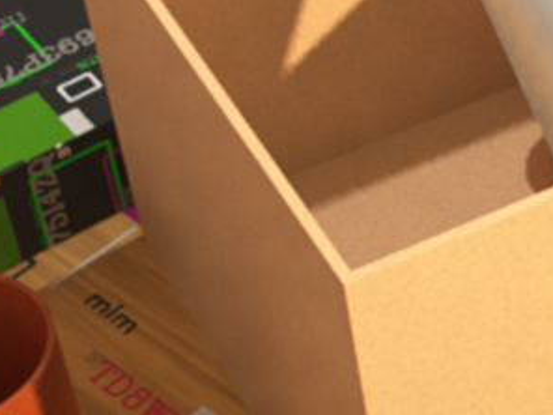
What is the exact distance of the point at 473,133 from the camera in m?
1.182

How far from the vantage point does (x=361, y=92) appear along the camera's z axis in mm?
1165

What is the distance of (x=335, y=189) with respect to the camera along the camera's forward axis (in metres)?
1.167

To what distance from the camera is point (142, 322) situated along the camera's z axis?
1.123 meters

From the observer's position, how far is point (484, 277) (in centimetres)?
83.3

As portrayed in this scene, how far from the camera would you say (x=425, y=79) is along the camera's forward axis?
117.7 cm

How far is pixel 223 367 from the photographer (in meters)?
1.094

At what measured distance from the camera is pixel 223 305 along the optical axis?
3.398ft
